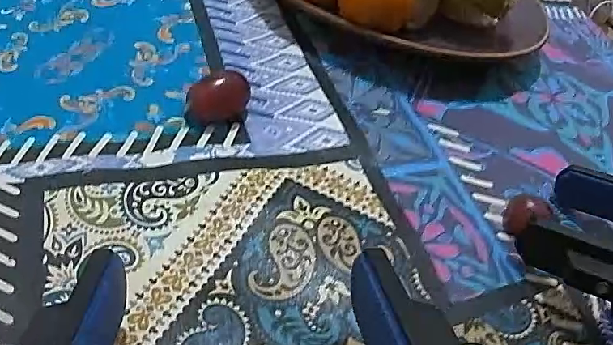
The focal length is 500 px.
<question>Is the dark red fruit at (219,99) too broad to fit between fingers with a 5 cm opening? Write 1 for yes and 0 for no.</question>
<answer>0</answer>
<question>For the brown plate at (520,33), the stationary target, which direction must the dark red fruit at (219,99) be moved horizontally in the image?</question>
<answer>Right.</answer>
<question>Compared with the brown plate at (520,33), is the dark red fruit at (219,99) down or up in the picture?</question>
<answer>Down.</answer>
